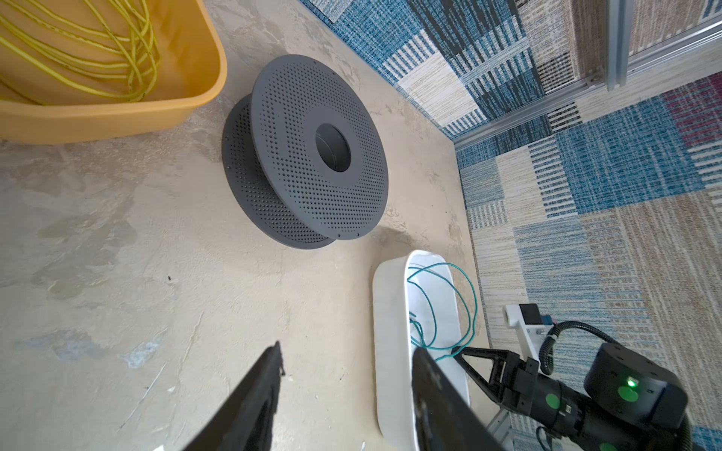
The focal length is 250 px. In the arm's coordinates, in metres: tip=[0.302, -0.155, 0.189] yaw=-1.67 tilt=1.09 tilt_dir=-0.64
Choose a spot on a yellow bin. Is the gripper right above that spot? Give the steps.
Yellow bin: at (76, 119)
Where the gripper would land: (192, 347)
Gap right in the image ≈ -0.102 m
Gap up in the image ≈ 0.113 m
Image right, in the arm's axes = (cos(yaw), sin(yaw)) = (cos(-1.67), sin(-1.67)) = (-0.099, -0.995)
Image up, in the arm's axes = (-sin(yaw), cos(yaw)) = (0.995, -0.099)
Move = gap right × image right + gap up × image up = -0.102 × (-0.099, -0.995) + 0.113 × (0.995, -0.099) = (0.123, 0.090) m
Goal = tip + move = (0.302, -0.155) + (0.123, 0.090) = (0.425, -0.065) m
Distance to move = √(0.123² + 0.090²) = 0.152 m
Lined up (within 0.02 m)? 0.152 ≥ 0.02, so no
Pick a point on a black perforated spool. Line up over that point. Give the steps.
Black perforated spool: at (257, 198)
Where the gripper would land: (192, 347)
Gap right in the image ≈ 0.033 m
Gap up in the image ≈ 0.137 m
Image right, in the arm's axes = (cos(yaw), sin(yaw)) = (cos(-1.67), sin(-1.67)) = (-0.099, -0.995)
Image up, in the arm's axes = (-sin(yaw), cos(yaw)) = (0.995, -0.099)
Move = gap right × image right + gap up × image up = 0.033 × (-0.099, -0.995) + 0.137 × (0.995, -0.099) = (0.133, -0.046) m
Goal = tip + move = (0.302, -0.155) + (0.133, -0.046) = (0.435, -0.201) m
Distance to move = √(0.133² + (-0.046)²) = 0.141 m
Lined up already (within 0.02 m)? 0.141 ≥ 0.02, so no
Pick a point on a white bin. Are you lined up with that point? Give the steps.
White bin: at (397, 296)
Where the gripper would land: (192, 347)
Gap right in the image ≈ 0.215 m
Gap up in the image ≈ 0.049 m
Image right, in the arm's axes = (cos(yaw), sin(yaw)) = (cos(-1.67), sin(-1.67)) = (-0.099, -0.995)
Image up, in the arm's axes = (-sin(yaw), cos(yaw)) = (0.995, -0.099)
Move = gap right × image right + gap up × image up = 0.215 × (-0.099, -0.995) + 0.049 × (0.995, -0.099) = (0.027, -0.219) m
Goal = tip + move = (0.302, -0.155) + (0.027, -0.219) = (0.329, -0.374) m
Distance to move = √(0.027² + (-0.219)²) = 0.221 m
Lined up (within 0.02 m)? 0.221 ≥ 0.02, so no
